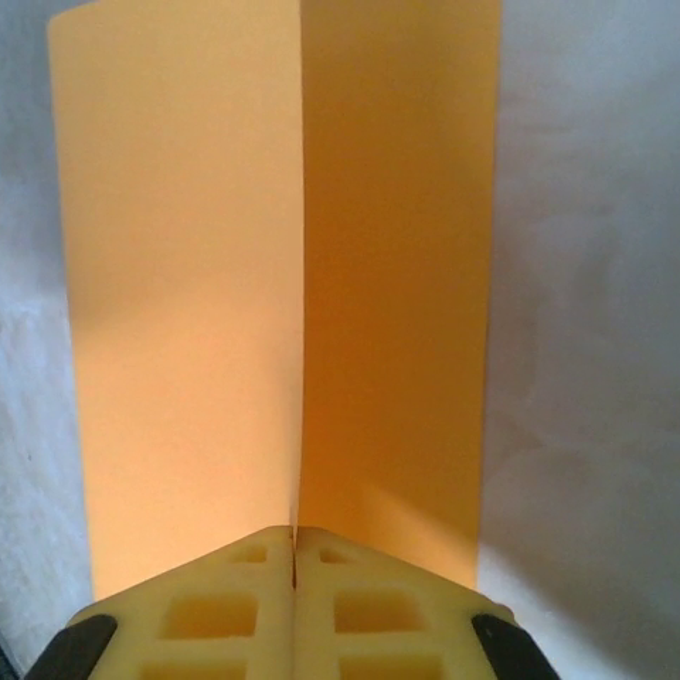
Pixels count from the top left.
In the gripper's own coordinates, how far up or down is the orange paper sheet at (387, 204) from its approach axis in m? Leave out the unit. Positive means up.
+0.053
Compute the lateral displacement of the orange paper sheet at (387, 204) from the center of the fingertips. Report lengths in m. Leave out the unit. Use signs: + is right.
+0.016
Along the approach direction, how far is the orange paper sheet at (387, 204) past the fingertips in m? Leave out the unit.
0.024
